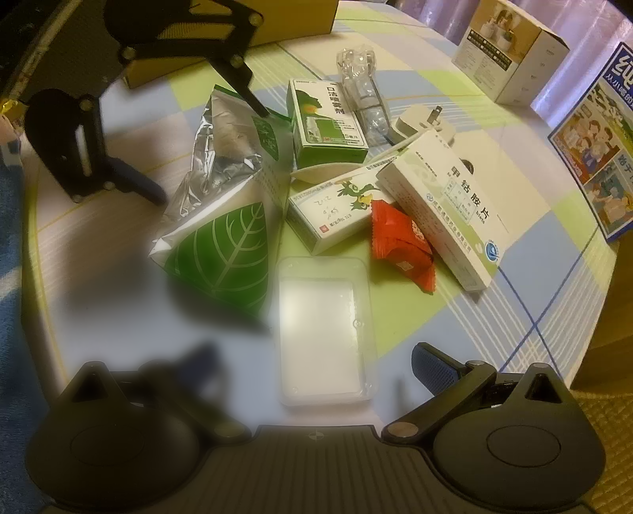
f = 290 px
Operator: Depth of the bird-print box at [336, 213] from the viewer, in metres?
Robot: 0.182
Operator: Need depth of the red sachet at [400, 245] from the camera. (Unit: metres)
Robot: 0.183
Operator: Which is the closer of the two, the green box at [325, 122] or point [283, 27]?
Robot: green box at [325, 122]
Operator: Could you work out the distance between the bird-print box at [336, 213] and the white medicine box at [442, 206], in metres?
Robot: 0.079
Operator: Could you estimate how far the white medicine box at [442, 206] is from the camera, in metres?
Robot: 0.193
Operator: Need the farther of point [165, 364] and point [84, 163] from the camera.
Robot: point [84, 163]
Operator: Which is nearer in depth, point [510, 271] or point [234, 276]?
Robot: point [234, 276]
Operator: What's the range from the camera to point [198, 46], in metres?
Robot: 0.105
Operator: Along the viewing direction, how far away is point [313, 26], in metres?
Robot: 0.339
